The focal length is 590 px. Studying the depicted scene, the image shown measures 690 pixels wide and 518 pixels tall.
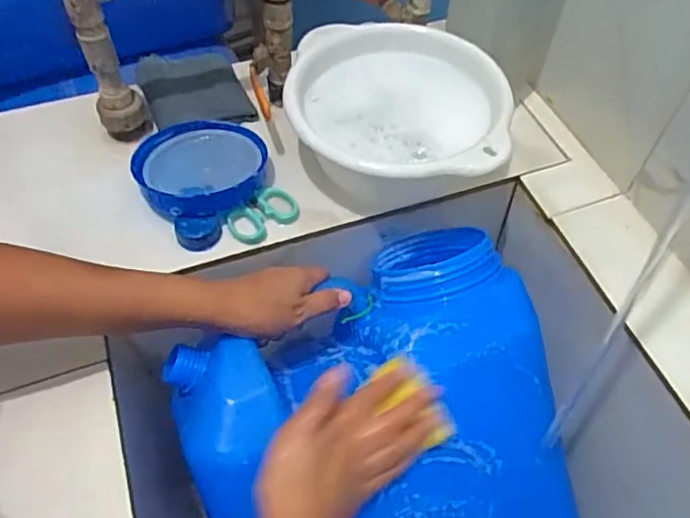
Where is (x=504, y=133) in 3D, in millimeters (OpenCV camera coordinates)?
(136, -107, 505)

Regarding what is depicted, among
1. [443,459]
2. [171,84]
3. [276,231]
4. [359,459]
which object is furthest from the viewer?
[171,84]

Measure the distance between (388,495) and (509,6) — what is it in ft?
1.467

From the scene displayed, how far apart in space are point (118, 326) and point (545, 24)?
48.0cm

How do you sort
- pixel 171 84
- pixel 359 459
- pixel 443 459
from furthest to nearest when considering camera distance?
pixel 171 84 > pixel 443 459 > pixel 359 459

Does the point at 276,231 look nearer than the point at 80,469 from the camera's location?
No

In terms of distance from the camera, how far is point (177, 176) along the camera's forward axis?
553 mm

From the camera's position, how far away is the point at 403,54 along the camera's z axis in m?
0.602

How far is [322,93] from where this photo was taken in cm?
57.5

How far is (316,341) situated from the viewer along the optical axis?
56.0 cm

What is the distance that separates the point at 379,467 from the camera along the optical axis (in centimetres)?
43.3

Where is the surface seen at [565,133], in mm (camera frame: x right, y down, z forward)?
(239, -136, 641)

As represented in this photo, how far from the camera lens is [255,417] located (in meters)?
0.434

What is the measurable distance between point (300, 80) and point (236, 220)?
14.6cm

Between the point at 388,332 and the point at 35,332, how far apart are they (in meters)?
0.263

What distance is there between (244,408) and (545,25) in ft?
1.504

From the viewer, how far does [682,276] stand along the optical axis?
1.708 feet

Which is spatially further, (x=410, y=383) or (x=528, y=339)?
(x=528, y=339)

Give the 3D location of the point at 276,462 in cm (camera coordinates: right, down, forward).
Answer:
(-4.5, 13.6, 39.5)

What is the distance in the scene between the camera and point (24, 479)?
0.439m

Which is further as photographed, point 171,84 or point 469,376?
point 171,84

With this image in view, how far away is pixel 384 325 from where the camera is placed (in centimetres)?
50.4

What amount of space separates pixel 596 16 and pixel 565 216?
20.5cm
